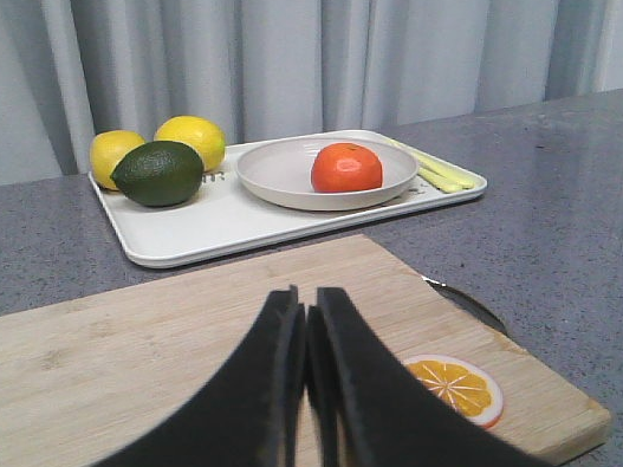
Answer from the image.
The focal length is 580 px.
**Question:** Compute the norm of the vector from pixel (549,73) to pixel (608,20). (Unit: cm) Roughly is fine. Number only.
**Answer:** 13

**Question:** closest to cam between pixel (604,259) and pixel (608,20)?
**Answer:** pixel (604,259)

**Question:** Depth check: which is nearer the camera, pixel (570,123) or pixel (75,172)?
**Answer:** pixel (75,172)

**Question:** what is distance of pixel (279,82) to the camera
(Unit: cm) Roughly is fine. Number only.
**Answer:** 78

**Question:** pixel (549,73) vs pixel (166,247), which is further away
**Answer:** pixel (549,73)

